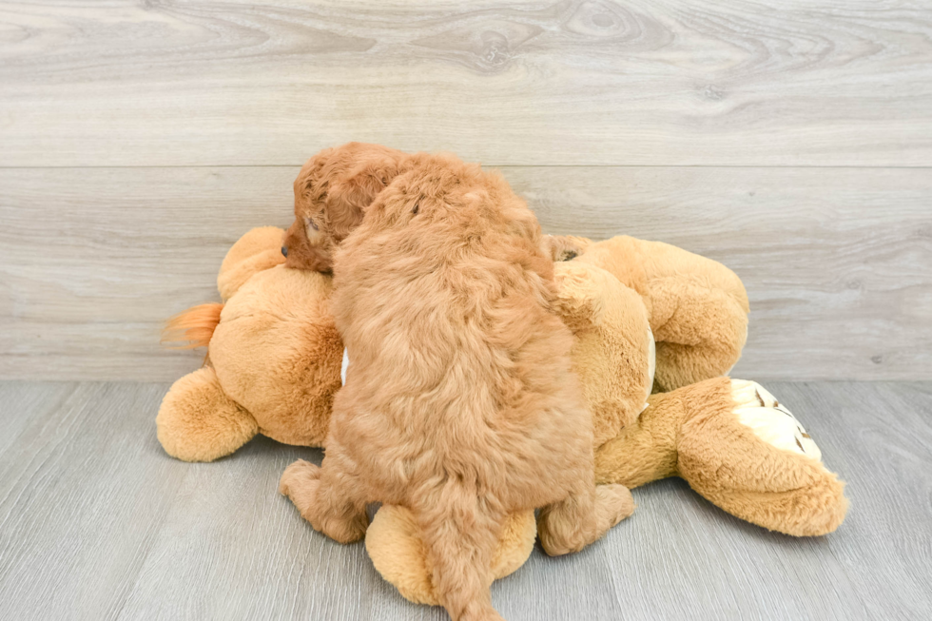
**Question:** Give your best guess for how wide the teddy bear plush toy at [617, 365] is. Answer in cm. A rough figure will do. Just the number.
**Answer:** 28

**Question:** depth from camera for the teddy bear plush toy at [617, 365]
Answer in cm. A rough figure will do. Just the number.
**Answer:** 66

